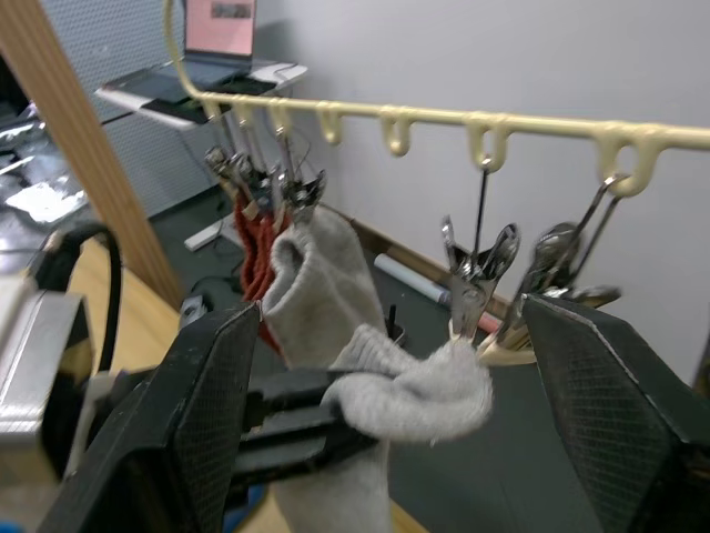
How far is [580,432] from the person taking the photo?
7.9 cm

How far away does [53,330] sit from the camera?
115 millimetres

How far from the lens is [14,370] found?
0.349 feet

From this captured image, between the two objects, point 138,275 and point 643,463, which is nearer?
point 643,463

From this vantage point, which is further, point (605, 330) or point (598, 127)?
point (598, 127)

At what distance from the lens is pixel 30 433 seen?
10.1 cm

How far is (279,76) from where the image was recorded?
106.8cm

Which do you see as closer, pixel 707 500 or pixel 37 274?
pixel 707 500

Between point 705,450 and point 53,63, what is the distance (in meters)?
0.59

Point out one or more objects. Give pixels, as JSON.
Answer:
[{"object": "sock", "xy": [416, 389]}]

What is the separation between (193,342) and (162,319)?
0.45m

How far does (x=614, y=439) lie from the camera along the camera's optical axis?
6.9 cm

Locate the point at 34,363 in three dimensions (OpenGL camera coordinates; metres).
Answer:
(-0.082, -0.025, -0.109)

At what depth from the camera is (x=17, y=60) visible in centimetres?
43.7

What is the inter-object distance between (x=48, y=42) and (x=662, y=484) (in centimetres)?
59.0

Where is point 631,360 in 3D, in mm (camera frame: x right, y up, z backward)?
(45, -16, -69)

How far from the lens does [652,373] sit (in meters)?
0.07
